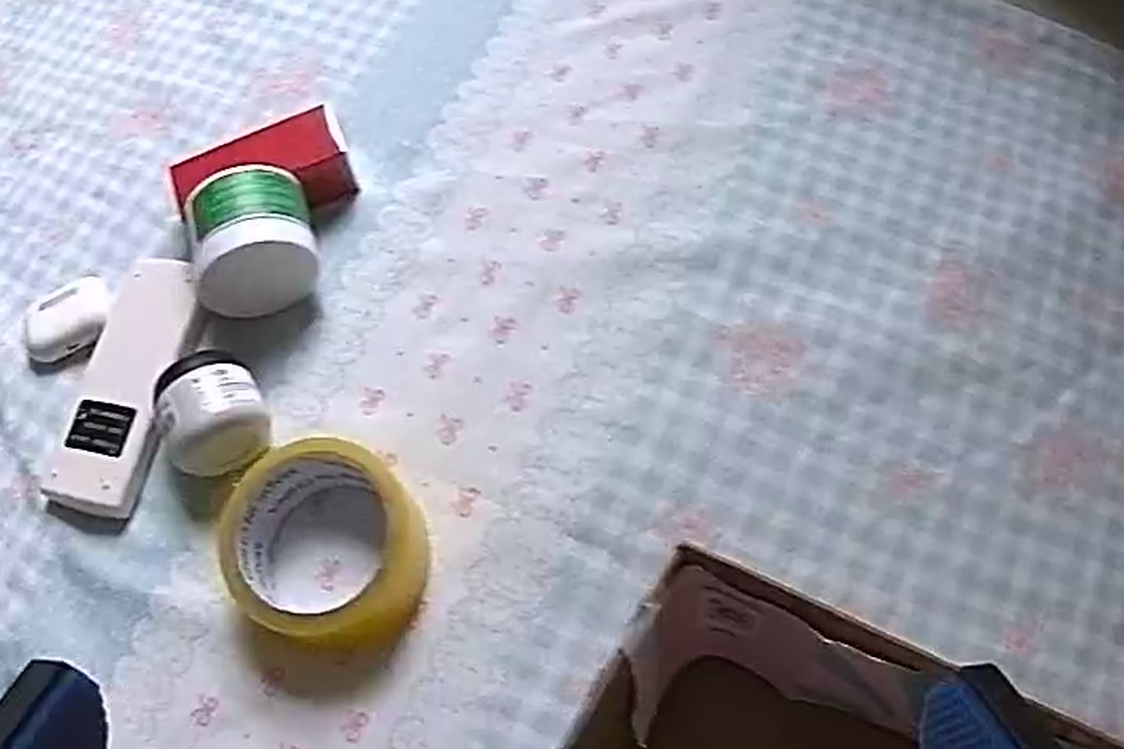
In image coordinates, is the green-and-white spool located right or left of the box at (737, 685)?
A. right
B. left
B
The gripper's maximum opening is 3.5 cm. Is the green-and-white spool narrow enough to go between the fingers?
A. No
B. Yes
A
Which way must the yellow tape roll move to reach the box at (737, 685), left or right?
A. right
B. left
A
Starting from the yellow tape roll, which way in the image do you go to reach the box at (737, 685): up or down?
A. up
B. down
B
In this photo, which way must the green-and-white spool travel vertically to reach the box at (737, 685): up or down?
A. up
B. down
B
